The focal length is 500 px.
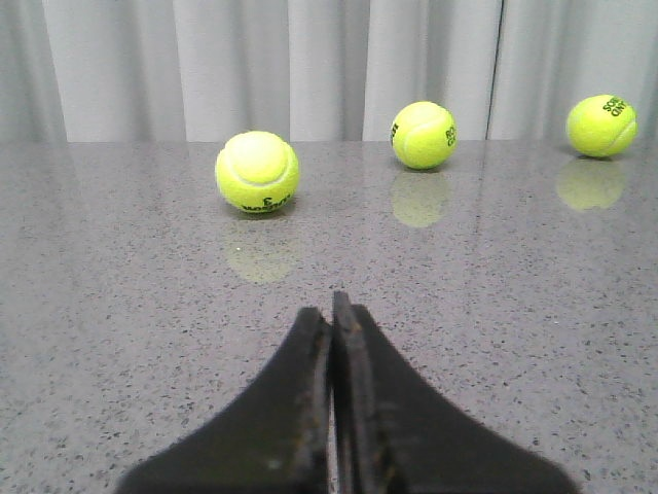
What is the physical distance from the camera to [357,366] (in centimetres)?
9.0

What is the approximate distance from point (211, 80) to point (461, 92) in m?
0.309

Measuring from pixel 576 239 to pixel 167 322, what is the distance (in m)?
0.285

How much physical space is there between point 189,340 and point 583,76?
587 millimetres

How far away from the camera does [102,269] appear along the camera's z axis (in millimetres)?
331

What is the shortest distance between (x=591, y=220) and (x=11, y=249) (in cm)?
43.1

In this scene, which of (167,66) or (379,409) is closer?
(379,409)

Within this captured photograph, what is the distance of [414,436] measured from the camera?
6.7 centimetres

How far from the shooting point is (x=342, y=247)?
1.177 feet

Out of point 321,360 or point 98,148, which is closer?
point 321,360

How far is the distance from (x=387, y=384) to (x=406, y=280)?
0.234 m

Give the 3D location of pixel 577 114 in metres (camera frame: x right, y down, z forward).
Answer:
(0.265, -0.117, 0.544)

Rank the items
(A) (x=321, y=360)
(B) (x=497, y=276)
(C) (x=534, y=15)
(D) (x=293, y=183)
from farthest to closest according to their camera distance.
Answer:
1. (C) (x=534, y=15)
2. (D) (x=293, y=183)
3. (B) (x=497, y=276)
4. (A) (x=321, y=360)

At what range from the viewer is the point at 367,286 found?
12.07 inches

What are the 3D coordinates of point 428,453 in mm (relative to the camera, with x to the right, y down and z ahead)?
(12, 28, 63)

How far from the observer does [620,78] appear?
2.038 ft

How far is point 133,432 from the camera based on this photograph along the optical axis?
0.667 feet

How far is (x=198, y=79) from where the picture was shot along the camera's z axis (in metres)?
0.624

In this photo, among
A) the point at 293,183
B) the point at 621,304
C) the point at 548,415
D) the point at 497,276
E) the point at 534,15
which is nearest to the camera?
the point at 548,415

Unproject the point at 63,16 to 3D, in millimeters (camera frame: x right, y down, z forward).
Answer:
(-314, -244, 599)

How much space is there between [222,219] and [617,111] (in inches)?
16.31

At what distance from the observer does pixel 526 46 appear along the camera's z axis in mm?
603

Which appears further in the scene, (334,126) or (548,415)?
(334,126)
